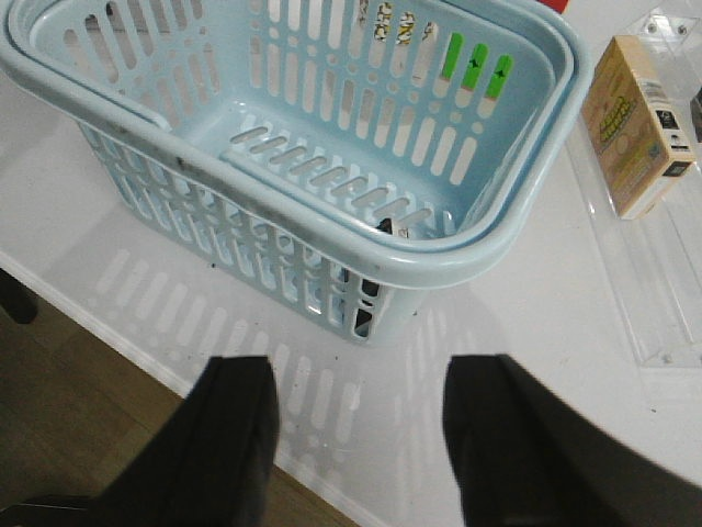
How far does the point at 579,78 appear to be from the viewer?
1.044ft

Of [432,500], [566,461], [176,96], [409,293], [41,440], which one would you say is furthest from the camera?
[41,440]

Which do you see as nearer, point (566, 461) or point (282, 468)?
point (566, 461)

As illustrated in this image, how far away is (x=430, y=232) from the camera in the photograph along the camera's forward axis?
0.469 metres

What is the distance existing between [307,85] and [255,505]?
0.445m

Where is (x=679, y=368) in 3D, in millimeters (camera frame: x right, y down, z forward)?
(261, 92, 428)

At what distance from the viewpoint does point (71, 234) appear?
0.442 m

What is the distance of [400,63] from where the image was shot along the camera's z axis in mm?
422

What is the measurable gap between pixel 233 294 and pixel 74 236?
140 mm

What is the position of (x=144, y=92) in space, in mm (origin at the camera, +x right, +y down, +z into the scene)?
(-158, -122, 421)

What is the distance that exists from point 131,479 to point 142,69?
0.392 meters

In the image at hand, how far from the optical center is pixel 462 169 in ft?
1.570

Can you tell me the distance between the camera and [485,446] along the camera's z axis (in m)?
0.085

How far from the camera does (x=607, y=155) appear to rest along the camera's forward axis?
51.7 centimetres

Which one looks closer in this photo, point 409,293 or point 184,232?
point 409,293

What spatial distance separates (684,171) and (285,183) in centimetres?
35.6

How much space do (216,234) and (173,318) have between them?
7.6 centimetres

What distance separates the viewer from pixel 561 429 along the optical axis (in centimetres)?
8.4

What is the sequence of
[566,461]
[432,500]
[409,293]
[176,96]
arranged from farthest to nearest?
[176,96] > [432,500] > [409,293] > [566,461]

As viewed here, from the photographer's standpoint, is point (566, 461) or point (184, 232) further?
point (184, 232)

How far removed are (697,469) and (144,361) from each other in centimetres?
40.3

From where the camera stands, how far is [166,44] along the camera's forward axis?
1.377ft

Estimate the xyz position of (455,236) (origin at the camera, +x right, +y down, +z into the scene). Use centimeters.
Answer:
(5.0, -0.7, 24.9)
